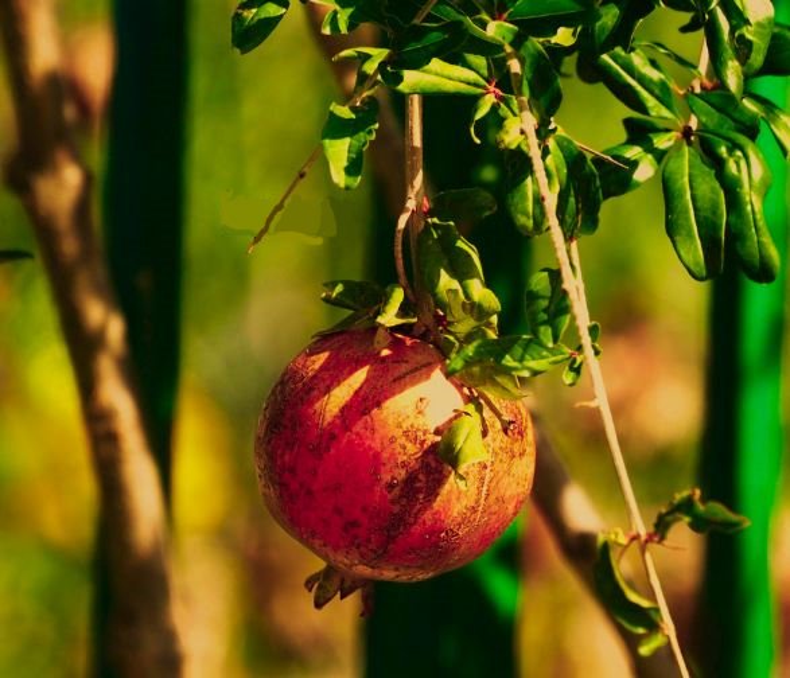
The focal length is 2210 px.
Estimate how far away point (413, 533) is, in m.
0.634
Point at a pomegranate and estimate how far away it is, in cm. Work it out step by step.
Location: (385, 459)
Endpoints: (269, 397), (506, 523)
Size in the image = √((506 - 269)² + (523 - 397)²) = 268 px
True size ≈ 7.7 cm
Distance = focal length × true size / size in the image = 2210 × 7.7 / 268 = 63.5 cm
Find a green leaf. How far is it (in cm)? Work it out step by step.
Location: (744, 201)
Endpoints: (727, 133), (765, 281)
Size in the image = √((765 - 727)² + (281 - 133)²) = 153 px
True size ≈ 4.5 cm
Distance = focal length × true size / size in the image = 2210 × 4.5 / 153 = 65.0 cm
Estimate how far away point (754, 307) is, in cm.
94.6
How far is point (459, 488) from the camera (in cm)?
63.4
